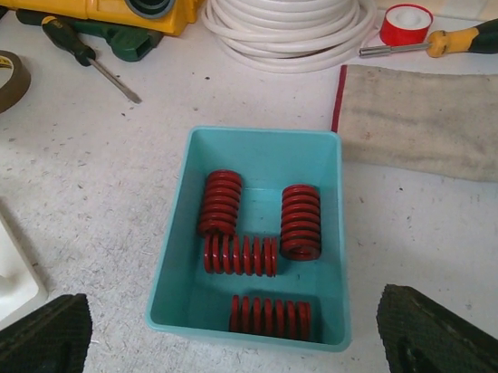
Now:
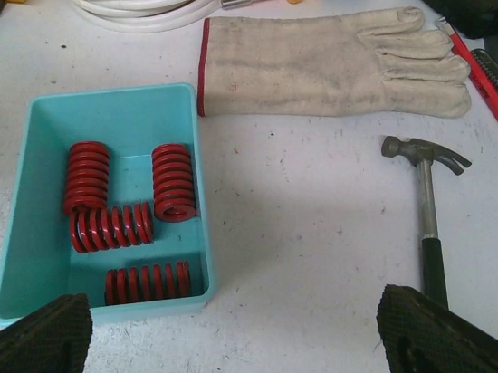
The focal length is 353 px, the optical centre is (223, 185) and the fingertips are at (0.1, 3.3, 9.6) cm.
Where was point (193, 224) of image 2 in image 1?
[313, 266]
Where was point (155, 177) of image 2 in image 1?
[285, 215]
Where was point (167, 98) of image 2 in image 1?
[312, 143]
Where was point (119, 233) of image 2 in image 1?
[248, 261]
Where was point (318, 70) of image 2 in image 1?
[460, 130]
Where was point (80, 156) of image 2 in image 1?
[218, 183]
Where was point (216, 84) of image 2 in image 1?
[349, 132]
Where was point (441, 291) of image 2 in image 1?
out of view
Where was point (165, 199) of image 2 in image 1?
[293, 238]
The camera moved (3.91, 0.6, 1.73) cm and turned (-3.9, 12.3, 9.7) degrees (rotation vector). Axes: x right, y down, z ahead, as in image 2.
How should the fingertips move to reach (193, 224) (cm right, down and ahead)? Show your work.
Match in image 1: (313, 266)
Lens distortion: small
Without the rotation = (313, 266) rotated by (3.9, -12.3, -9.7) degrees = (245, 230)
Disparity in x = 245 − 193 = 52 px
Pixels from centre = 245 − 223 = 22 px
Depth = (focal length × move right − pixels from centre × move ahead) ÷ disparity = (353 × 3.91 − 22 × 1.73) ÷ 52 = (1380.23 − 38.06) ÷ 52 = 1342.17 ÷ 52 = 25.8 cm
Right of the camera = (x − centre x) × depth ÷ focal length = (193 − 223) × 25.8 ÷ 353 = -2.2 cm
Down from the camera = (y − centre y) × depth ÷ focal length = (224 − 185) × 25.8 ÷ 353 = 2.9 cm
Offset = (right, down, depth) − fingertips = (-2.2, 2.9, 25.8) − (0.1, 3.3, 9.6) = (-2.3, -0.4, 16.2) cm
Would the fingertips close on that exact spot? no
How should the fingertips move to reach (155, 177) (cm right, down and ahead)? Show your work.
Match in image 1: (285, 215)
Lens distortion: small
Without the rotation = (285, 215) rotated by (3.9, -12.3, -9.7) degrees = (211, 186)
Disparity in x = 211 − 155 = 56 px
Pixels from centre = 211 − 223 = -12 px
Depth = (focal length × move right − pixels from centre × move ahead) ÷ disparity = (353 × 3.91 − (-12) × 1.73) ÷ 56 = (1380.23 − (-20.76)) ÷ 56 = 1400.99 ÷ 56 = 25.0 cm
Right of the camera = (x − centre x) × depth ÷ focal length = (155 − 223) × 25.0 ÷ 353 = -4.8 cm
Down from the camera = (y − centre y) × depth ÷ focal length = (177 − 185) × 25.0 ÷ 353 = -0.6 cm
Offset = (right, down, depth) − fingertips = (-4.8, -0.6, 25.0) − (0.1, 3.3, 9.6) = (-4.9, -3.9, 15.4) cm
Would the fingertips close on that exact spot? no
